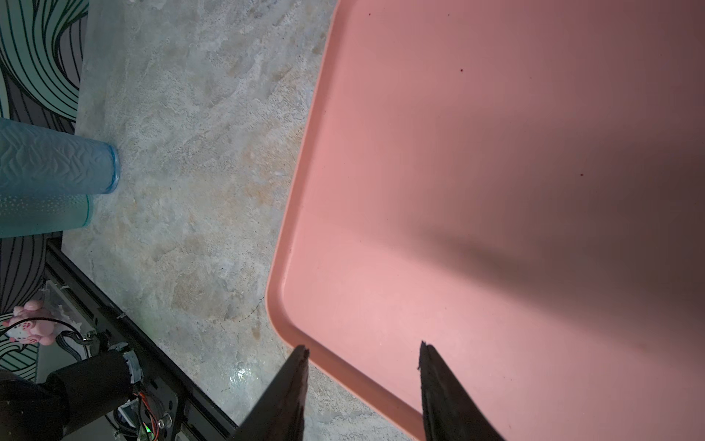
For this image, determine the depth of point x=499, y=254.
147 millimetres
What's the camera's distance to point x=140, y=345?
303 millimetres
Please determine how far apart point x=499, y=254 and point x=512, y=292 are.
22 millimetres
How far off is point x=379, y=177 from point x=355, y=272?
68 millimetres
